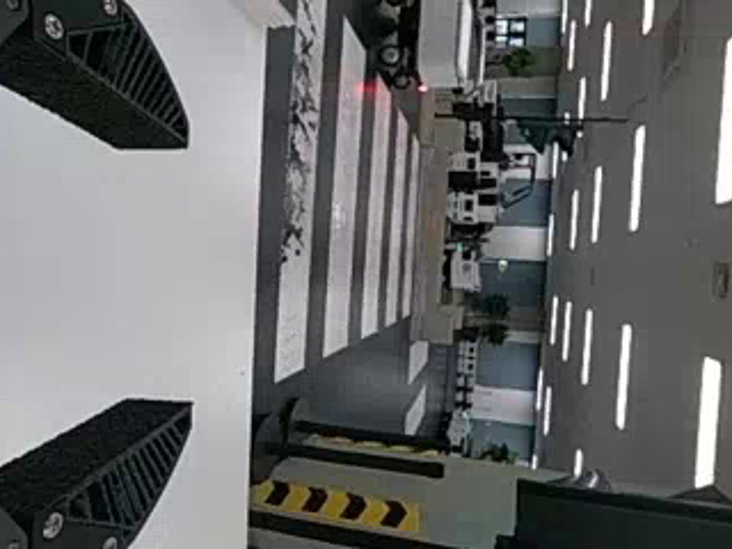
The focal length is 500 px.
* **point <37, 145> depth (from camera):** 0.34m
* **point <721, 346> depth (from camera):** 3.53m
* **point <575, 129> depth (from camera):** 6.05m
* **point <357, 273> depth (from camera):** 3.96m
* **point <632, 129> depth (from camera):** 6.37m
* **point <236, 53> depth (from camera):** 0.57m
